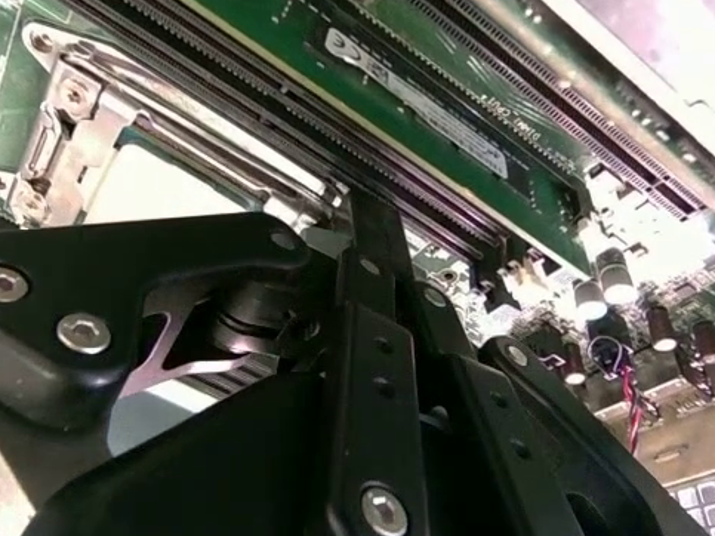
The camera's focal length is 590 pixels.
What's the distance to the surface at (85, 102) from the camera position?

0.140 m

In this picture, how far from the camera is the surface at (0, 210)?

0.181 m

I want to know how far the surface at (338, 83) is from the surface at (178, 366).

0.058 m

Given 0.04 m, is the surface at (338, 83) nearer the camera than that? Reply YES or NO.

NO

Measure the surface at (0, 210) to the surface at (677, 362), straight line.

0.215 m

Looking at this photo, is the surface at (83, 433) or the surface at (178, 366) farther from where the picture was taken?

the surface at (178, 366)

